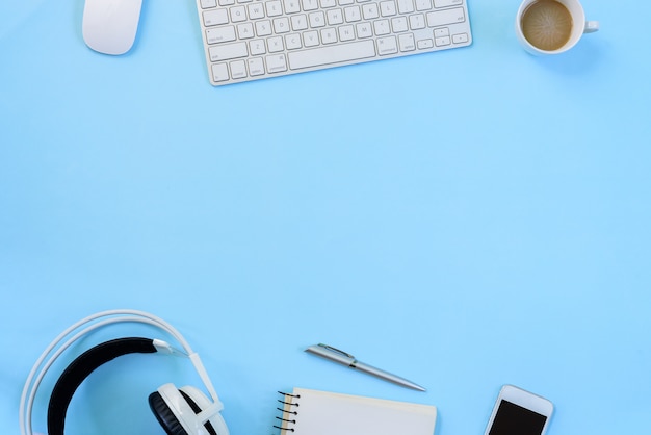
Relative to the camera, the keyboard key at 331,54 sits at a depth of 1.049 m.
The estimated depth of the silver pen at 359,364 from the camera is 1.048 m.
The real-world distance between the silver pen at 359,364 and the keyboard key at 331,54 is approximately 0.335 m.
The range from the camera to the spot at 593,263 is 1.048 m.
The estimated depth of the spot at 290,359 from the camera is 1.058 m.
